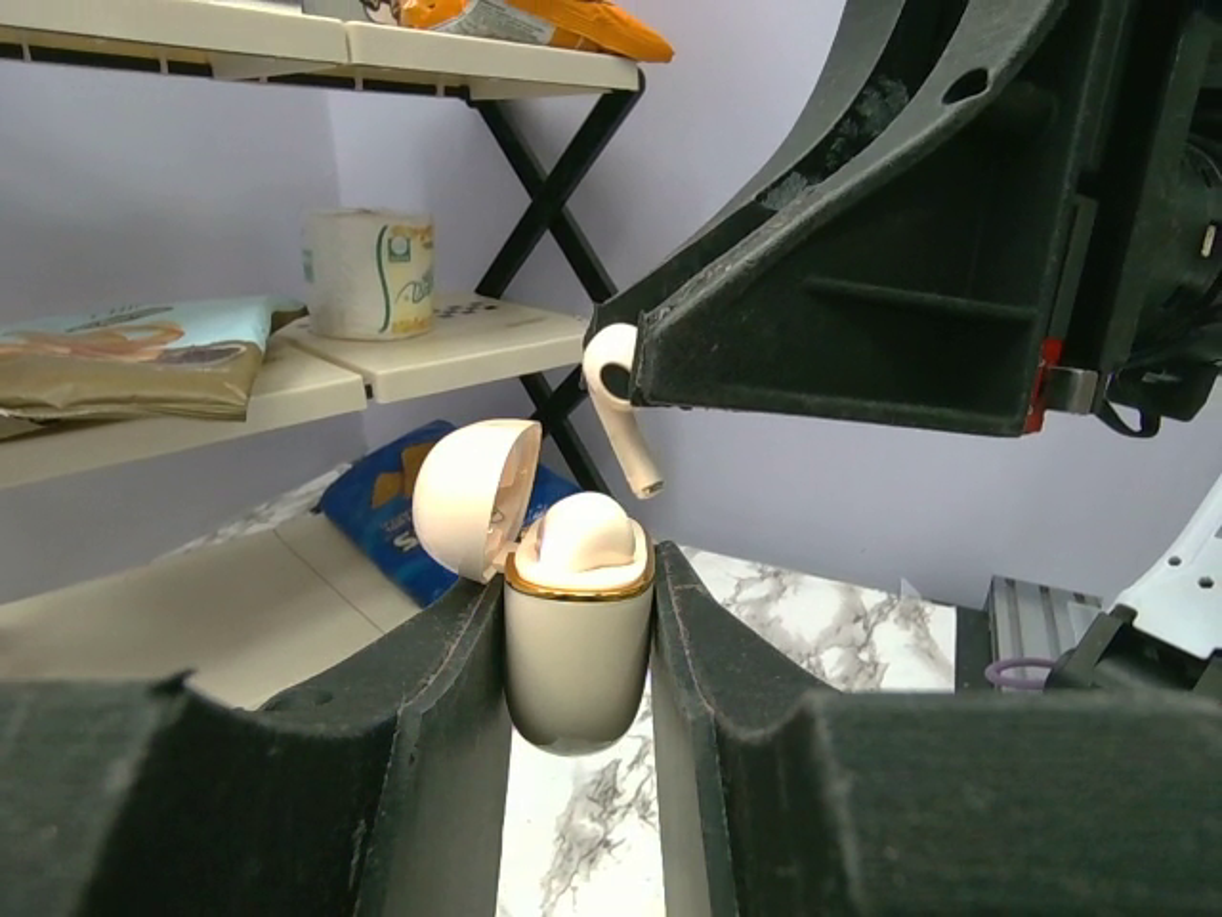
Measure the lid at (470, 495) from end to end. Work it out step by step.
Real span ≈ 2.4 cm
Endpoints: (453, 571), (489, 420)
Span in the image = √((489 - 453)² + (571 - 420)²) = 155 px
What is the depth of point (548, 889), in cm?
8.0
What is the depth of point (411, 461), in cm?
75.8
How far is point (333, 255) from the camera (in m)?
0.564
